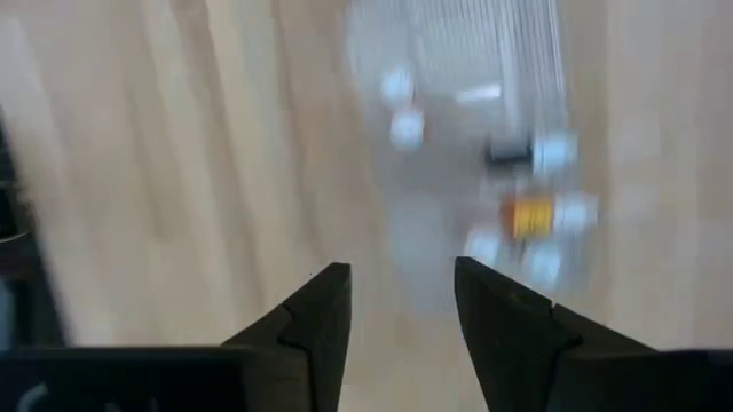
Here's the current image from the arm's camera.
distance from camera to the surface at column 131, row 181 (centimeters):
27
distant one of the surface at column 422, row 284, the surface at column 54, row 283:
surface at column 54, row 283
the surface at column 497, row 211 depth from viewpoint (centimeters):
23
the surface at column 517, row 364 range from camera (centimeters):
7
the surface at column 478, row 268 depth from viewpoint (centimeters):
10
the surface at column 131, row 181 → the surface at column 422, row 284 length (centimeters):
22
